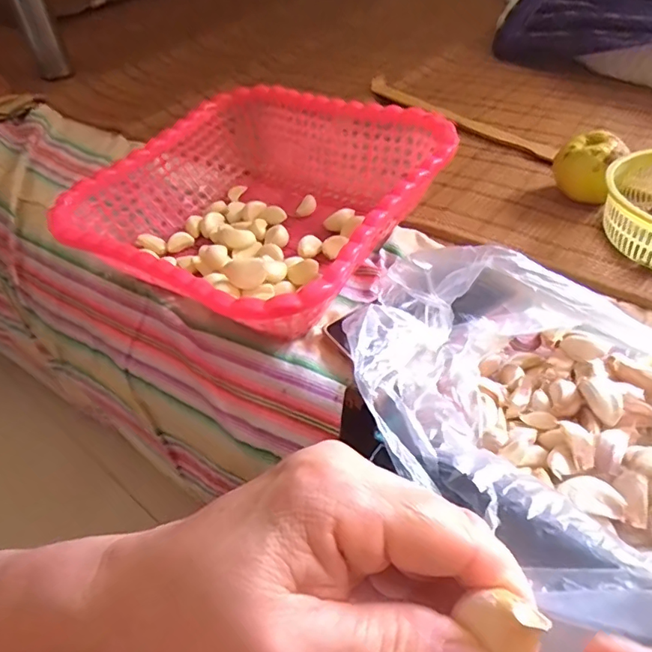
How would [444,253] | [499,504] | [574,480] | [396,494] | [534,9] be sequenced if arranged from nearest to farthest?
[396,494], [499,504], [574,480], [444,253], [534,9]

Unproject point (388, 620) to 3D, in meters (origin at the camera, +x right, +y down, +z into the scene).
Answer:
(0.017, 0.079, 0.138)

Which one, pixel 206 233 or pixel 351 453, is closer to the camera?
pixel 351 453

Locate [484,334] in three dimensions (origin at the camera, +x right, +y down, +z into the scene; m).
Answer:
(0.118, 0.006, 0.385)

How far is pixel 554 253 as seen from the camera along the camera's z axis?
1.581 feet

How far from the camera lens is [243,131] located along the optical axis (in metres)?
0.602

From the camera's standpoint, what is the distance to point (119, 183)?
49.7 centimetres

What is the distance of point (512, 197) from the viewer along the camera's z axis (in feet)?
1.813

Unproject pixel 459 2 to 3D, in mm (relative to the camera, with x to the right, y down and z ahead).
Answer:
(260, -633, 1012)

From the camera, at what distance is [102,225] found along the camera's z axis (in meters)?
0.489

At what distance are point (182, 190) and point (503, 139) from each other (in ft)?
1.335

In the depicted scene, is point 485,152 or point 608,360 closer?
point 608,360

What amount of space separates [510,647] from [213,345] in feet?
1.153

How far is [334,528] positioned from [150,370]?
384 mm

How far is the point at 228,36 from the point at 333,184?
0.572 metres

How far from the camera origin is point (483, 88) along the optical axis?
776 mm

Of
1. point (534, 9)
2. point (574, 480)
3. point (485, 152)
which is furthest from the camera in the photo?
point (534, 9)

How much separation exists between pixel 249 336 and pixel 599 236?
343mm

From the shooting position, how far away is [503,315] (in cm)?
38.3

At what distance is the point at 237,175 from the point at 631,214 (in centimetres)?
40.7

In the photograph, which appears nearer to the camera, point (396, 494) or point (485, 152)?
point (396, 494)

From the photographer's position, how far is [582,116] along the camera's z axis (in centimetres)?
68.5

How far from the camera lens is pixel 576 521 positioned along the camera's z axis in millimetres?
223
